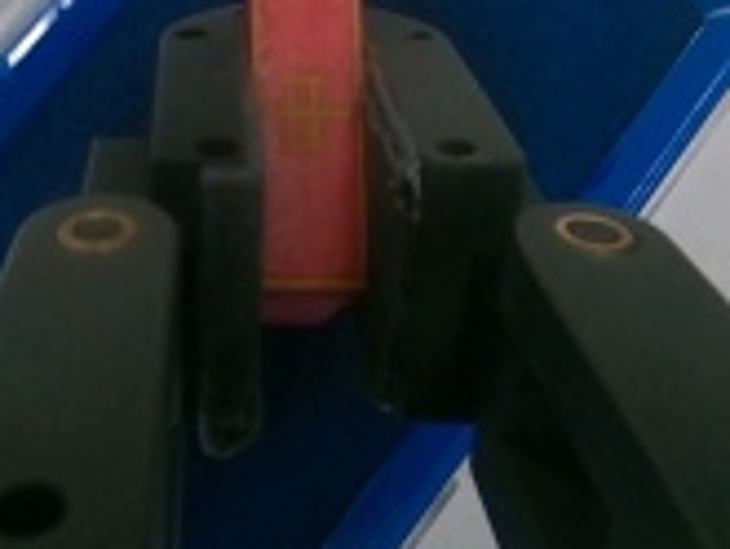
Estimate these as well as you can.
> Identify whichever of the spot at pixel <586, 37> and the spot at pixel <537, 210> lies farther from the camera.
spot at pixel <586, 37>
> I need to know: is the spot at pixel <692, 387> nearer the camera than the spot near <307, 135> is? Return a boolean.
true
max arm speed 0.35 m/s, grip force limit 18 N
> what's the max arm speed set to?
0.35 m/s
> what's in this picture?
A dark gripper is holding a red item with gold markings over a blue surface with a brighter blue rim.
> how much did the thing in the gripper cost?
Can't tell the price from a photo.
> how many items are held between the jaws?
just one
